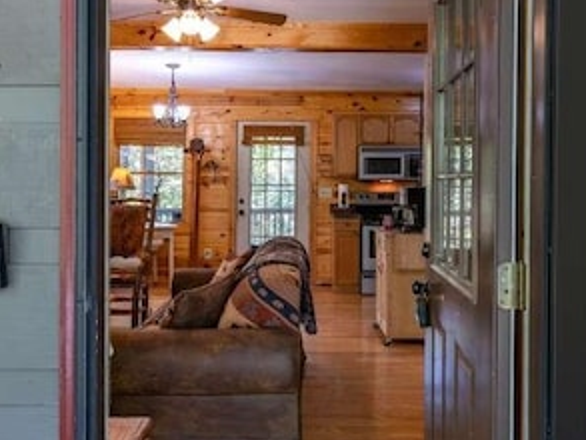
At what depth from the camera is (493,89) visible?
4.93 ft

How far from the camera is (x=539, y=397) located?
1.29 metres

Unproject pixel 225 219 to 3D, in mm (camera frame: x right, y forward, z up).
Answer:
(-905, 8749, 23)

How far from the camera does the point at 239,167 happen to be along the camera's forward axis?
868 cm

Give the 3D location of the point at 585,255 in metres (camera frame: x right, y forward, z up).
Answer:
(0.50, 1.14, -0.06)

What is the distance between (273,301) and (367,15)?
6.83ft

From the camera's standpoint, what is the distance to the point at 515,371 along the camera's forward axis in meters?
1.42

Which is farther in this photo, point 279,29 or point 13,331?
point 279,29

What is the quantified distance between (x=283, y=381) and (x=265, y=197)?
5.91 metres

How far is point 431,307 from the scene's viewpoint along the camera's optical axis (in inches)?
89.5

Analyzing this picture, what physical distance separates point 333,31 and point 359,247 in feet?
13.9

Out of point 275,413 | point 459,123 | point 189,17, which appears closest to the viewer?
point 459,123

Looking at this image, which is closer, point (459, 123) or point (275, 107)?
point (459, 123)

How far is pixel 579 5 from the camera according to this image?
112 cm

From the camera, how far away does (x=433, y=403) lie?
237 cm

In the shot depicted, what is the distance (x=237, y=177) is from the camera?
28.5 ft

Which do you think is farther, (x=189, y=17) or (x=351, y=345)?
(x=351, y=345)

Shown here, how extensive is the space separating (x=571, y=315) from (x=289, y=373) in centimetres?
188

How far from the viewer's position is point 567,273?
3.91 feet

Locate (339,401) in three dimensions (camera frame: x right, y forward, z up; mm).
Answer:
(276, 4044, -1087)

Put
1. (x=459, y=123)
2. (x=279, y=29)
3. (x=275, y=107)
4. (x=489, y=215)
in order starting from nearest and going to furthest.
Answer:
(x=489, y=215), (x=459, y=123), (x=279, y=29), (x=275, y=107)

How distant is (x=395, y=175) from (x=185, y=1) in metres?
5.37

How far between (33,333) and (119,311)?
4.66m
